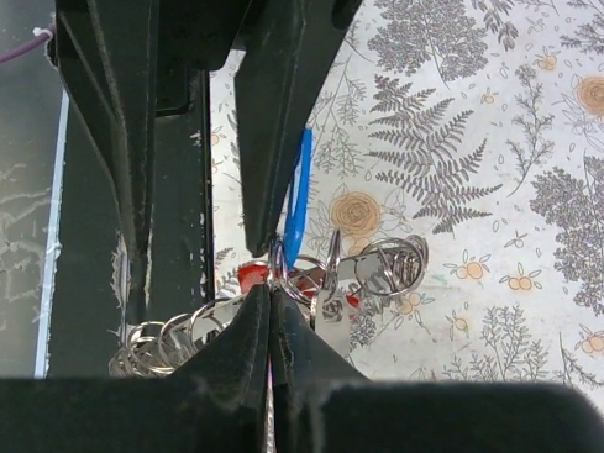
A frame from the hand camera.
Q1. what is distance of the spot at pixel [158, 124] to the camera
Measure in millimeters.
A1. 421 mm.

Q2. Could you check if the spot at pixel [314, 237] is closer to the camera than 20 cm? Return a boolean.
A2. False

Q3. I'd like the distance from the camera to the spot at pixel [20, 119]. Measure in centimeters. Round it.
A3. 42 cm.

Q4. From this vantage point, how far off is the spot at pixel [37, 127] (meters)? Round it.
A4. 0.42 m.

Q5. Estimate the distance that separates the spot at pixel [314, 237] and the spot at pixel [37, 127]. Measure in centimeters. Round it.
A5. 27 cm.

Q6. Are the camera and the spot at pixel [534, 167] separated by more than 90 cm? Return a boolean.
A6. False

